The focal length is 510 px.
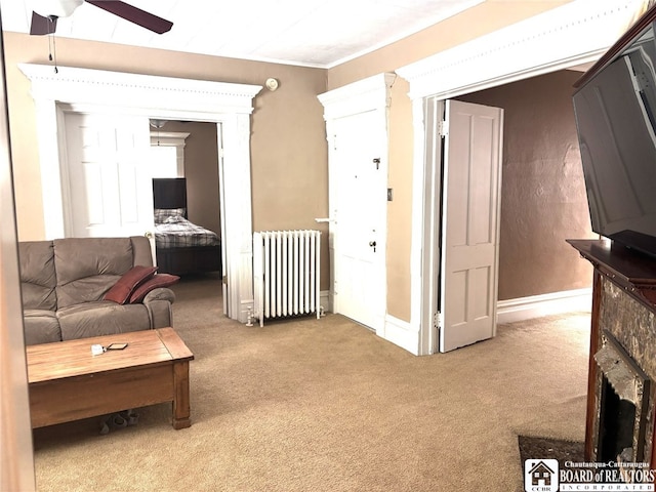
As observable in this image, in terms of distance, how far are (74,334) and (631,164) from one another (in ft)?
10.8

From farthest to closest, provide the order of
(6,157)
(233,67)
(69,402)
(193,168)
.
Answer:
(193,168)
(233,67)
(69,402)
(6,157)

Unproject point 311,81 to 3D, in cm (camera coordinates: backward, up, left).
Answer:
(-515, 167, 17)

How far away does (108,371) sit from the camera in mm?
2592

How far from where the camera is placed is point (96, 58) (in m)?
4.27

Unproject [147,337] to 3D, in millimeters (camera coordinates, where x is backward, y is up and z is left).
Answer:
(-3125, -566, 1117)

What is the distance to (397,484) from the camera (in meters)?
2.32

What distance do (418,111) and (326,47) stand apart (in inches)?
44.7

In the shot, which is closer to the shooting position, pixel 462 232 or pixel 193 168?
pixel 462 232

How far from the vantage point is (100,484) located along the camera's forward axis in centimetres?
233

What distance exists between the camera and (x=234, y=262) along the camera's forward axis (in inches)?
197

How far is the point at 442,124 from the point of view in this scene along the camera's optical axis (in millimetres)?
3938

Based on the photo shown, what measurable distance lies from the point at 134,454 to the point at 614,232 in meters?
2.49

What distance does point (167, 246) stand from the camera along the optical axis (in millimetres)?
6824

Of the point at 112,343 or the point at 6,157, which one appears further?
the point at 112,343

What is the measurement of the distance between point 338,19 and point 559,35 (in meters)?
1.57

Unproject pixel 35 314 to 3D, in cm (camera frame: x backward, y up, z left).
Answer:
(-348, -47, 201)

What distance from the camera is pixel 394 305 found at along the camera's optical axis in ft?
14.6

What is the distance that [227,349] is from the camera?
4.22m

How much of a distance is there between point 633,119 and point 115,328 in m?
3.22

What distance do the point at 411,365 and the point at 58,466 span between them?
2.39m

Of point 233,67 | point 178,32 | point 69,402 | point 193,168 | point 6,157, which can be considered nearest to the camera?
point 6,157

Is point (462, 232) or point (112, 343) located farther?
point (462, 232)
